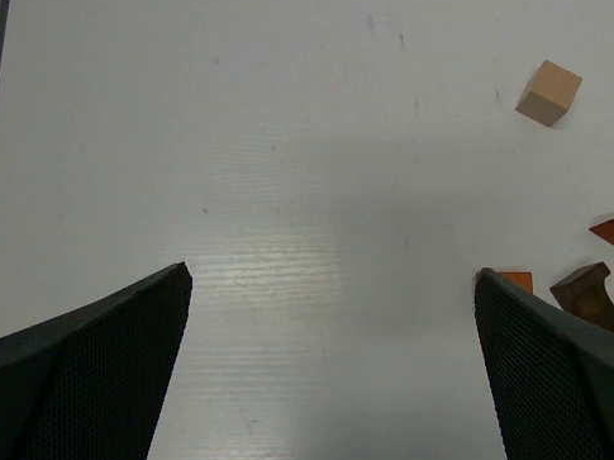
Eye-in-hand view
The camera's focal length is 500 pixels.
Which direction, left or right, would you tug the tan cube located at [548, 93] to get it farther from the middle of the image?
Right.
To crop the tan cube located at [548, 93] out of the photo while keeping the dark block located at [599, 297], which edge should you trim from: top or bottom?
Top.
